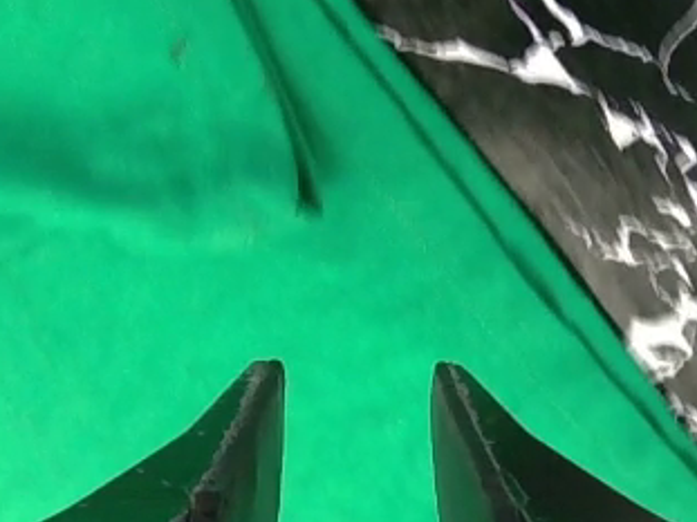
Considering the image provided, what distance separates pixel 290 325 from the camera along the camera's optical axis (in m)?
0.220

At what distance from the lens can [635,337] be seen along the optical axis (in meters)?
0.196

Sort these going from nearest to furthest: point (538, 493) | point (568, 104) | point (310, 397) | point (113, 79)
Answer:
point (538, 493) → point (568, 104) → point (113, 79) → point (310, 397)

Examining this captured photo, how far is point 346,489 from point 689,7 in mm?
149

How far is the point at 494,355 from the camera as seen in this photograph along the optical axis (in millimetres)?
207

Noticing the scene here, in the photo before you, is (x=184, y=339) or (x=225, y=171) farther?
(x=184, y=339)

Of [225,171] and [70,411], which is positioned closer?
[225,171]

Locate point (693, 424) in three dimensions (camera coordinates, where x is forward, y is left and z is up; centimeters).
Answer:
(20.2, -8.0, -3.8)

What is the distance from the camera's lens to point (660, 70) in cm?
17.0

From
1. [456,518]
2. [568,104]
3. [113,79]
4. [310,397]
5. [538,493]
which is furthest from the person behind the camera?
[310,397]

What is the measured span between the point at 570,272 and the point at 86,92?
11.8cm

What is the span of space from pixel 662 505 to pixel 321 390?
89mm

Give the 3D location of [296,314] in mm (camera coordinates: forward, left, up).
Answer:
(218, 13, -13)

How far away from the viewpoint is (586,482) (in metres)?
0.093

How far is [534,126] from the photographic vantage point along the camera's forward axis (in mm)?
182

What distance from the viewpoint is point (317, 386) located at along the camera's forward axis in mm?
226

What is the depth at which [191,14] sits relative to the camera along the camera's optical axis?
0.190 meters

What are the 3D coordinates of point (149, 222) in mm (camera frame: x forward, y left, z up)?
(218, 49, 9)

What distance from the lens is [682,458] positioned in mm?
206

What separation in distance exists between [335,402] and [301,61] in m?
0.088

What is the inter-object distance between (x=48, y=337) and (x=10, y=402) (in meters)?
0.031

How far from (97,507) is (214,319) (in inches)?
5.48

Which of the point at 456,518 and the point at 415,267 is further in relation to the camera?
the point at 415,267
